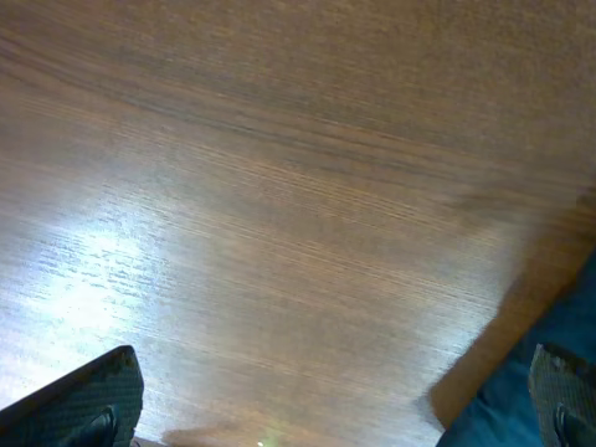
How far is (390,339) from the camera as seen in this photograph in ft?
0.984

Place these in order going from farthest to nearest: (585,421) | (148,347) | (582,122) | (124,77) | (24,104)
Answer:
1. (148,347)
2. (24,104)
3. (124,77)
4. (582,122)
5. (585,421)

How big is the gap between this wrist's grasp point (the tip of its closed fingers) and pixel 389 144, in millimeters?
184

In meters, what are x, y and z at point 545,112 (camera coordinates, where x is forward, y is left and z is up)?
(0.224, -0.147, 0.066)

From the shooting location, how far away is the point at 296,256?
29.2 cm

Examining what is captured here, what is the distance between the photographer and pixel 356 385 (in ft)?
1.055

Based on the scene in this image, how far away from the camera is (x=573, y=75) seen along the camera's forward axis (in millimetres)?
215

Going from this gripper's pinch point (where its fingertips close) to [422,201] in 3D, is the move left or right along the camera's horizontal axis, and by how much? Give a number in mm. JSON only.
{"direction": "right", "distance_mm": 74}

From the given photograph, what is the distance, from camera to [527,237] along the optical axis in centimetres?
25.2

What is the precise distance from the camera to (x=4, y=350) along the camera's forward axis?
1.274ft

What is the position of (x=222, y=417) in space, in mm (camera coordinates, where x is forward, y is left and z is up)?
(364, 66, -172)

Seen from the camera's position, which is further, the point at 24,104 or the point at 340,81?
the point at 24,104

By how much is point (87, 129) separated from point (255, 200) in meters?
0.125

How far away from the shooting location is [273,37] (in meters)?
0.244

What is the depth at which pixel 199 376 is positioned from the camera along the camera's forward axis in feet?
1.155

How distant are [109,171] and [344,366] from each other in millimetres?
228

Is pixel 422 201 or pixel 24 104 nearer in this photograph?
pixel 422 201

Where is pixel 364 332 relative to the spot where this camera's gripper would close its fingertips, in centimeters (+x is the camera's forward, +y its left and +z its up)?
(20.7, -4.2, -4.9)

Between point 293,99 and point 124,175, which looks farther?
point 124,175

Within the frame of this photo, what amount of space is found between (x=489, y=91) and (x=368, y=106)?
0.072 meters

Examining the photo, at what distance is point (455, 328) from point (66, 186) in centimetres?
30.4

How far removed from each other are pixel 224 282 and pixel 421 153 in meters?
0.173

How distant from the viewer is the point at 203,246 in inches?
12.04

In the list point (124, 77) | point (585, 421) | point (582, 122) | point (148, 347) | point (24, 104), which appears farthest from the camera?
point (148, 347)

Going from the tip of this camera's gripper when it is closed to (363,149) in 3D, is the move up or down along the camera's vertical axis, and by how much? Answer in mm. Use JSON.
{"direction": "up", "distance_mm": 81}

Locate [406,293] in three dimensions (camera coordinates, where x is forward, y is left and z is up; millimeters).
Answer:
(284, -79, -50)

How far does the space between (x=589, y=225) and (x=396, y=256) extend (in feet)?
0.411
